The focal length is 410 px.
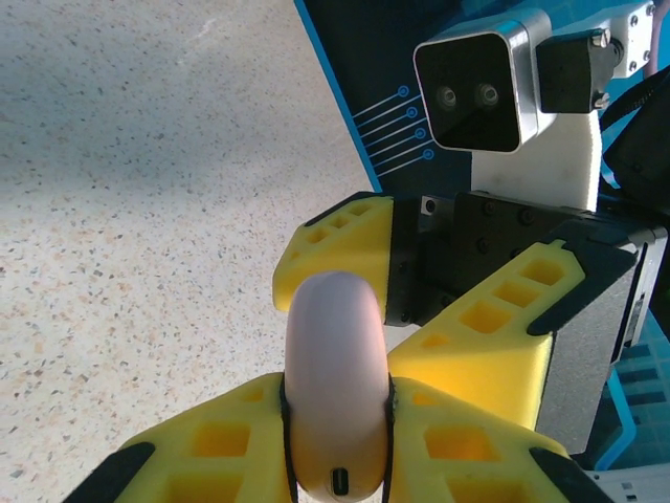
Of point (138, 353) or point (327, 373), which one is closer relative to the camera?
point (327, 373)

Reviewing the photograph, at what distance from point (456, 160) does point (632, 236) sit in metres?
0.577

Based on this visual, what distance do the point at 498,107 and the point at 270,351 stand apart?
25.3cm

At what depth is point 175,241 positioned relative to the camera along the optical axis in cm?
27.9

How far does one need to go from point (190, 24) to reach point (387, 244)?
0.322 metres

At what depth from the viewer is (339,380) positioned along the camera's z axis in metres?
0.072

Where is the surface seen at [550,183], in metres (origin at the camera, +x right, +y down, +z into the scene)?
(0.082, -0.026, 0.155)

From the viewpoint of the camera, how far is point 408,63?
64.9 cm

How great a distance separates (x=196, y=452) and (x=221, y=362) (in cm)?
22.7

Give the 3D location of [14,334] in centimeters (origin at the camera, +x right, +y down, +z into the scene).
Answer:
(-14.5, 3.8, 18.3)

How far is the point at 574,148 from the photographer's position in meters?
0.144

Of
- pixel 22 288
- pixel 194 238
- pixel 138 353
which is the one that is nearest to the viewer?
pixel 22 288

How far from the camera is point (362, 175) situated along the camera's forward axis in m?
0.633

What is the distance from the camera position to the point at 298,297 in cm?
8.4

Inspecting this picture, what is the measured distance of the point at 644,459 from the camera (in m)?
0.699

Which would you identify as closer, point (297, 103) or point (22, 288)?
point (22, 288)

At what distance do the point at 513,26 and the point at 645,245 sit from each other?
76 millimetres

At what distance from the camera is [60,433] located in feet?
0.610

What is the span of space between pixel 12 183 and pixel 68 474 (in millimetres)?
142

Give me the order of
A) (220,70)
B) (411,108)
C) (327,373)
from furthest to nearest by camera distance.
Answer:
(411,108) → (220,70) → (327,373)

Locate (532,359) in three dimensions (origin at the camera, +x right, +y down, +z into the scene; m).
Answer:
(0.043, 0.024, 0.089)

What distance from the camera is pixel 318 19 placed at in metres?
0.681

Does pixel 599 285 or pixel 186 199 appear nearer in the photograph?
pixel 599 285
